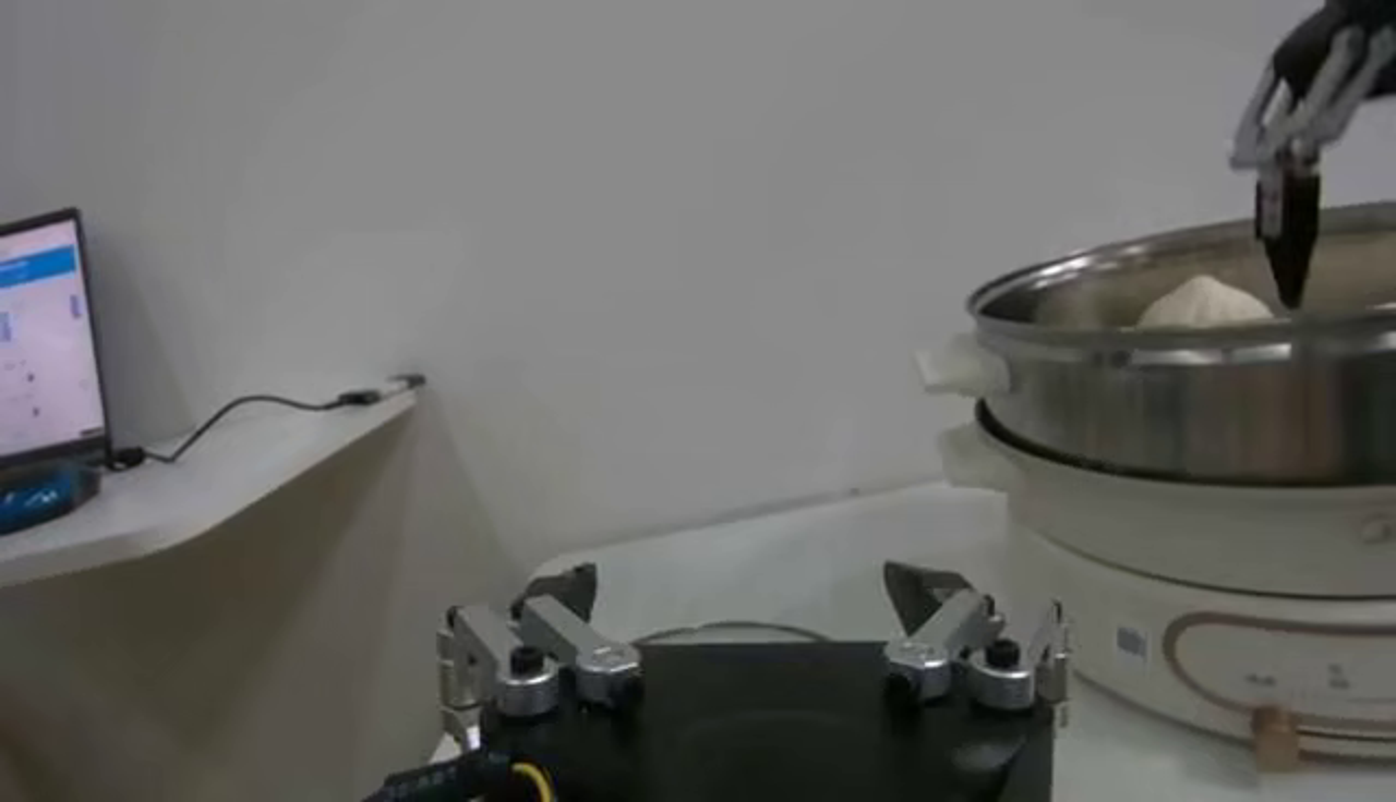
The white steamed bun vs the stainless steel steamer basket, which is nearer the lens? The stainless steel steamer basket.
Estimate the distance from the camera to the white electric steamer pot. Approx. 31.8 centimeters.
